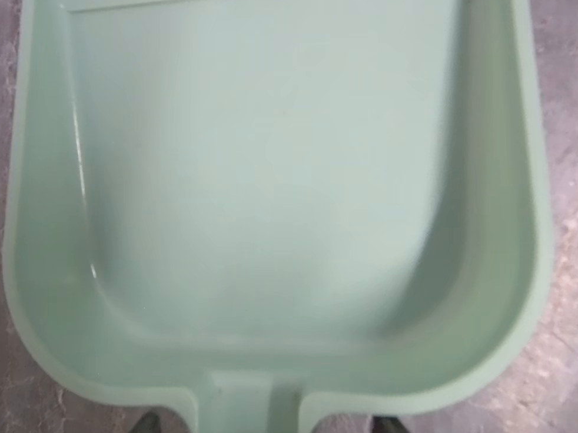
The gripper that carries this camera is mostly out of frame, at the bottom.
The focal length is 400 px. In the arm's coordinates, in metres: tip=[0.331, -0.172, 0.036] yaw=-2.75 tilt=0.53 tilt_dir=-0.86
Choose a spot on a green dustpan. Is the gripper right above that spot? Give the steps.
Green dustpan: pixel (278, 152)
Where the gripper would land: (284, 378)
Error right in the image: about -0.002 m
Error up in the image: about 0.067 m
Image right, in the arm's axes = (cos(yaw), sin(yaw)) = (cos(-2.75), sin(-2.75)) = (-0.924, -0.382)
Image up, in the arm's axes = (-sin(yaw), cos(yaw)) = (0.382, -0.924)
Move = error right * image right + error up * image up = -0.002 * (-0.924, -0.382) + 0.067 * (0.382, -0.924) = (0.027, -0.061) m
New position = tip + move = (0.331, -0.172) + (0.027, -0.061) = (0.358, -0.233) m
Distance to move = sqrt(0.027^2 + (-0.061)^2) = 0.067 m
Lined up (within 0.02 m)? 0.067 >= 0.02, so no
